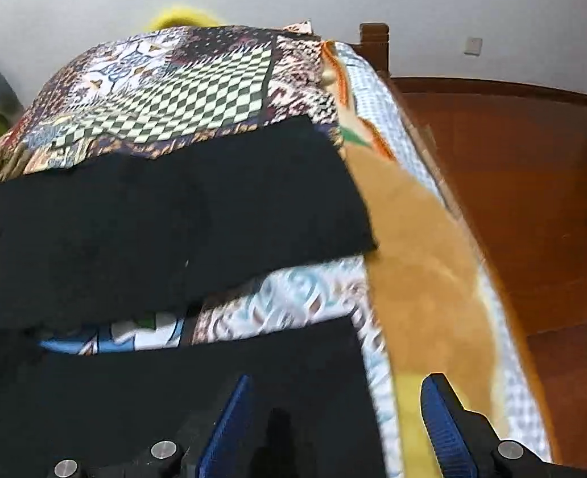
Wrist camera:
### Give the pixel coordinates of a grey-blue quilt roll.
not in frame

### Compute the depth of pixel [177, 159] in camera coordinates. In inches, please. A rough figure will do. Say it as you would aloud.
eleven inches

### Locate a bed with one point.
[458, 282]

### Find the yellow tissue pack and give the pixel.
yellow tissue pack not found

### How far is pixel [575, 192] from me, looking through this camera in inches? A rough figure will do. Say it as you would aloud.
thirty-seven inches

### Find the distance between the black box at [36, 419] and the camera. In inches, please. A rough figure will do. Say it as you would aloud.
not found

